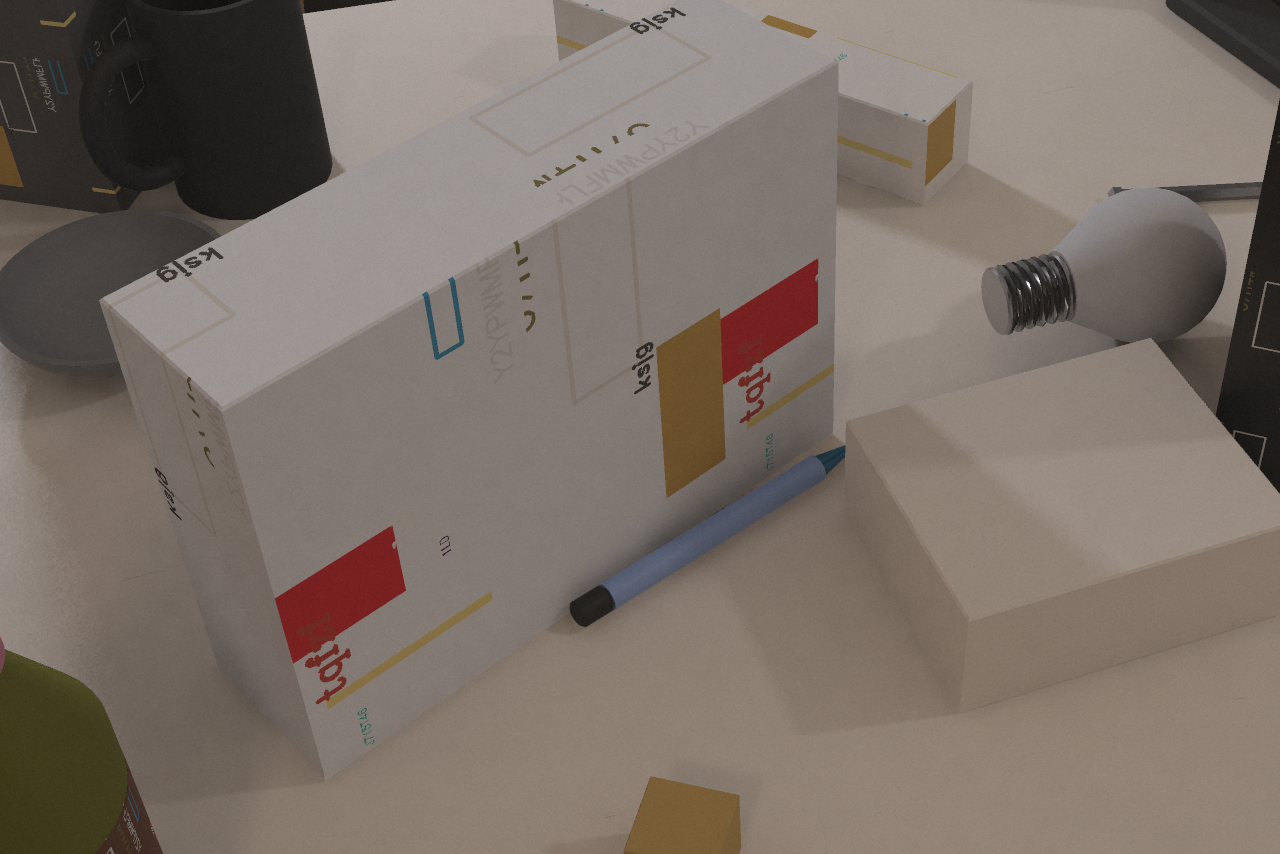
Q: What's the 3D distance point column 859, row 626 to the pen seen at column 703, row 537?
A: roughly 61 mm
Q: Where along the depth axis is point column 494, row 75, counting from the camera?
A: Looks like 871 mm.
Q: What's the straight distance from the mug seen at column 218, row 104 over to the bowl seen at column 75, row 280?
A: About 90 mm, straight-line.
